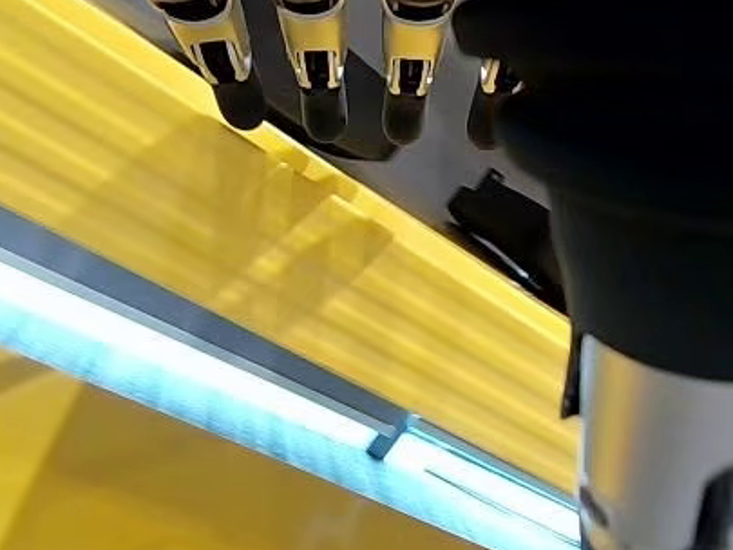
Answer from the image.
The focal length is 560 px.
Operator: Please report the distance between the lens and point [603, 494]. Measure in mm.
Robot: about 75 millimetres
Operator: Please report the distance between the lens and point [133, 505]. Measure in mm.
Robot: about 464 millimetres
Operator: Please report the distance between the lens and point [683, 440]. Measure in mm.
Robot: about 64 millimetres
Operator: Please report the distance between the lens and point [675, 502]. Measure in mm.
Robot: about 68 millimetres
